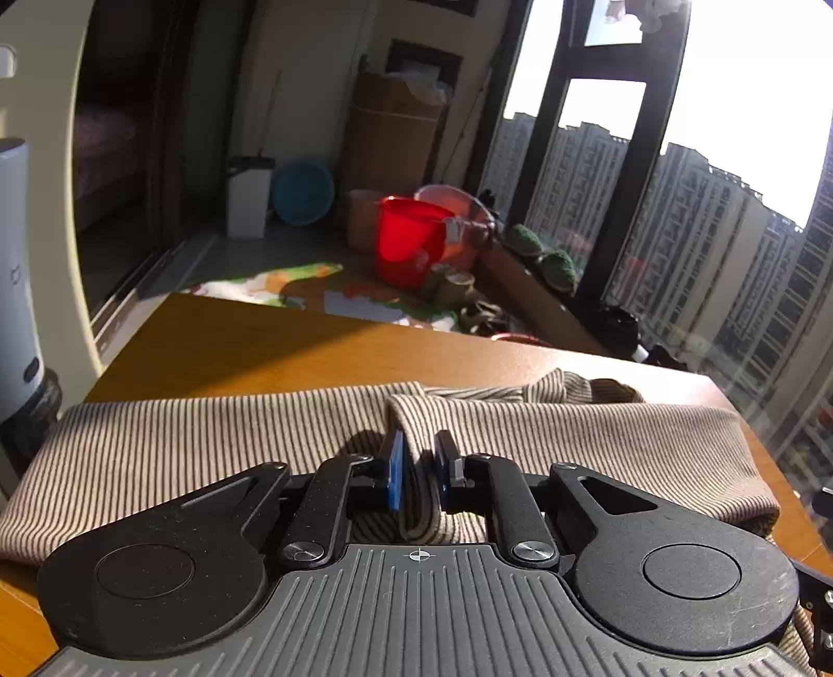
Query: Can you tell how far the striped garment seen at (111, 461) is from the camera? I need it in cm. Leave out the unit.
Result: 13.6
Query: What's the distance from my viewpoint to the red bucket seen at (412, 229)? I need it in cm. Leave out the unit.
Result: 149.5
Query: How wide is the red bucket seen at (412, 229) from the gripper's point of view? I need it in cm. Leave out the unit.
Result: 28.2
